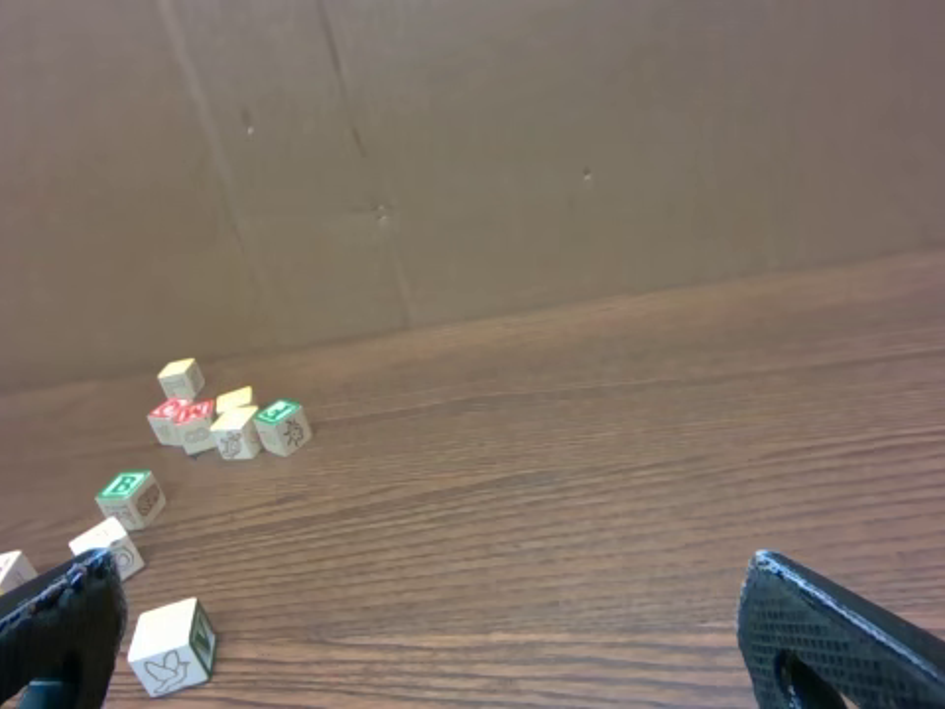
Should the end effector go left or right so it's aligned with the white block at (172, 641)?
left

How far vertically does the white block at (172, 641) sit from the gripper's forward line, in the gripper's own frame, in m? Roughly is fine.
0.18 meters down

